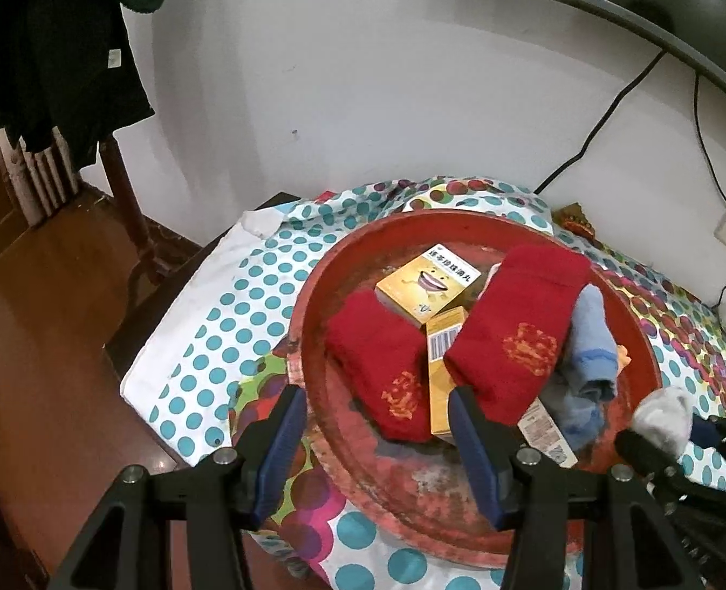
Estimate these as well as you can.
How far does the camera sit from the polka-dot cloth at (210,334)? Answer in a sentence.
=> It's roughly 43.8 cm from the lens.
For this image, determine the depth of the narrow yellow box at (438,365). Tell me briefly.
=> 20.7 cm.
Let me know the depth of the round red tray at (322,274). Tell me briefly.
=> Roughly 26.5 cm.
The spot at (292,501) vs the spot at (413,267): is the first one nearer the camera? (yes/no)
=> Yes.
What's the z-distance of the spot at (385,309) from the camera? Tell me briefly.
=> Roughly 23.2 cm from the viewpoint.
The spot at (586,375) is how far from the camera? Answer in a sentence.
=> The depth is 16.3 cm.
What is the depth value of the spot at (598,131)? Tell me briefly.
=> 31.9 cm, roughly.
